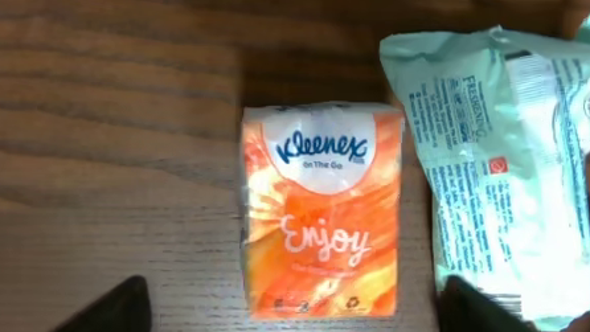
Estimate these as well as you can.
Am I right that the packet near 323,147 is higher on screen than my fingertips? Yes
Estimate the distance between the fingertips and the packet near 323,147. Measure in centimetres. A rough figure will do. Roughly 5 cm
